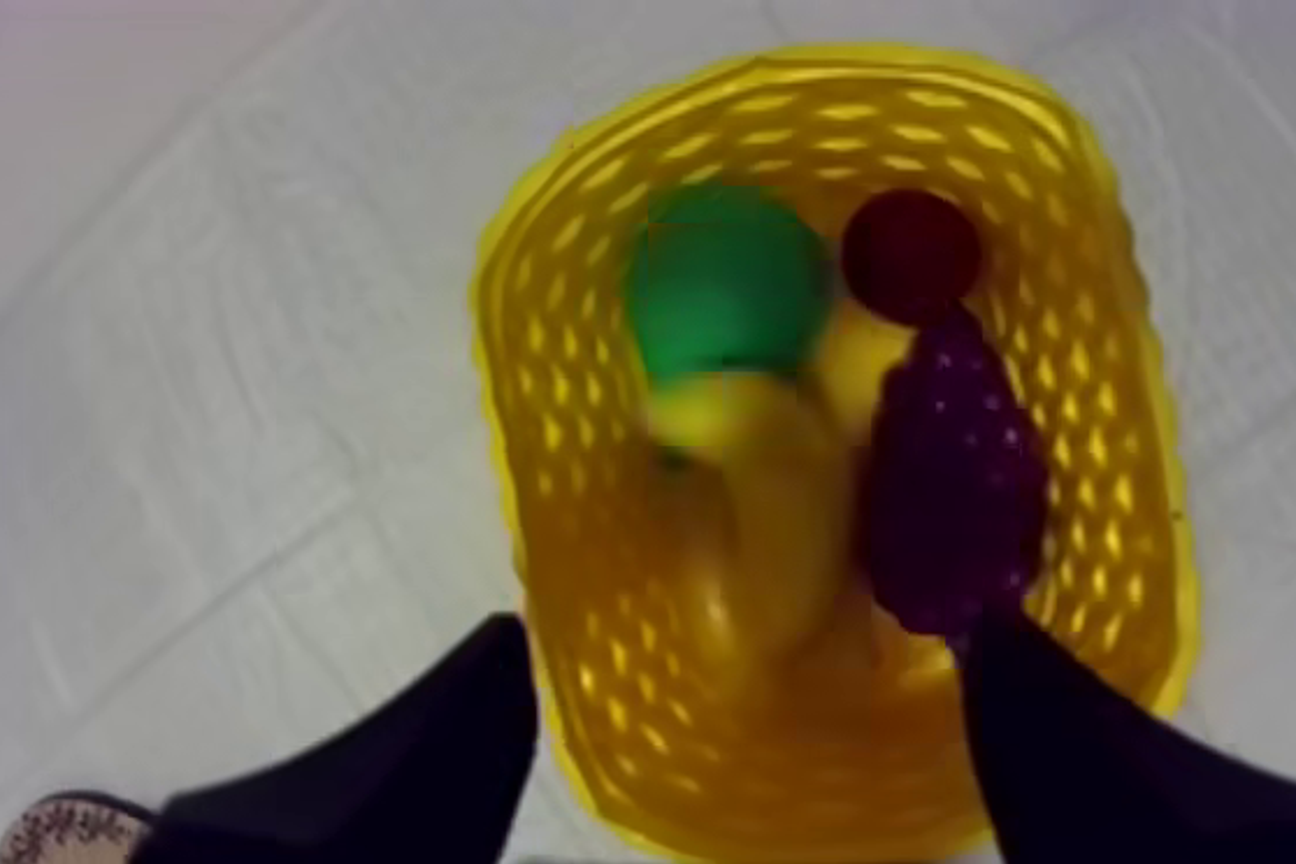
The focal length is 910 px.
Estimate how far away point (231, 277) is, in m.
0.342
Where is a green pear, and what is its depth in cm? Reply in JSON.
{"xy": [723, 279], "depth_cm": 27.4}
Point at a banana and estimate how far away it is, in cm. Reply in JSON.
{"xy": [769, 500], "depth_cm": 28.5}
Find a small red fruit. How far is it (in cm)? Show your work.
Location: (913, 245)
Opposite edges: (861, 207), (957, 304)
Span in the image = √((957 − 861)² + (304 − 207)²) = 136 px
Physical span ≈ 4.7 cm
Depth = focal length × physical span / span in the image = 910 × 4.7 / 136 = 31.4 cm
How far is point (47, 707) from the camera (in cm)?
34.3
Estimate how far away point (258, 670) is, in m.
0.338
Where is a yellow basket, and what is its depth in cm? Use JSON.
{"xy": [533, 419], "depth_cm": 24.0}
